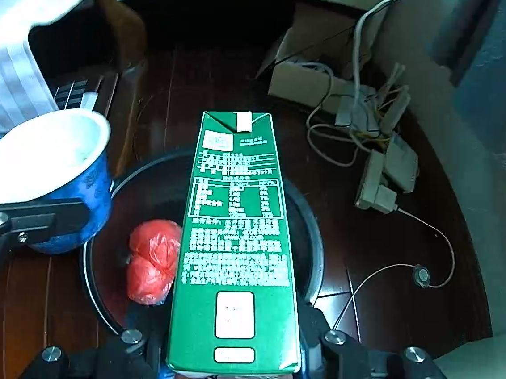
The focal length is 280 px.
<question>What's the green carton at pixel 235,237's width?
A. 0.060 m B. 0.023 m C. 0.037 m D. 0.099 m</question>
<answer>C</answer>
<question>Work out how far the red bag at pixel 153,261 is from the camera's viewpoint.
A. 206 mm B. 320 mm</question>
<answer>B</answer>
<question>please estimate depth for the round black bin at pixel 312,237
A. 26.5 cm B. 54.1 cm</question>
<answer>A</answer>
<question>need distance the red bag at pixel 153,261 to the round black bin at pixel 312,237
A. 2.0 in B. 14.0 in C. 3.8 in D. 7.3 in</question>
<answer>D</answer>
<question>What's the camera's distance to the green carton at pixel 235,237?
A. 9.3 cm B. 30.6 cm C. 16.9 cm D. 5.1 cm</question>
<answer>A</answer>
